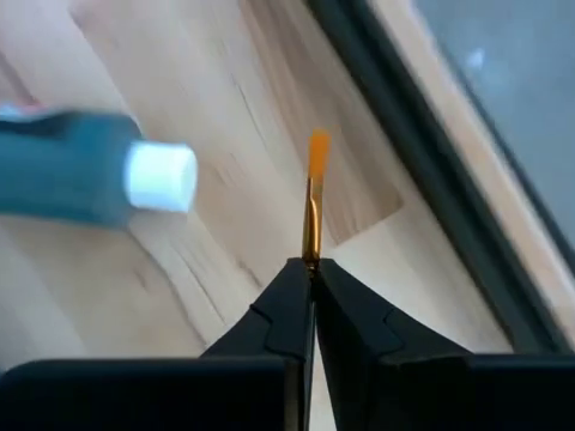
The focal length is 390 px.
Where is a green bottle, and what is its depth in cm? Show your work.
Pixel: (0, 157)
Opposite edges: (39, 215), (52, 111)
Span in pixels = sqrt((52 - 39)**2 + (215 - 111)**2) = 105 px
Actual span ~ 4.2 cm
Depth = focal length * actual span / span in pixels = 390 * 4.2 / 105 = 15.6 cm
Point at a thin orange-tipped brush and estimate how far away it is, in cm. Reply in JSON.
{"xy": [309, 256], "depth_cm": 10.6}
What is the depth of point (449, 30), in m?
0.184
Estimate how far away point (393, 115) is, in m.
0.180
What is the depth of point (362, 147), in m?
0.188
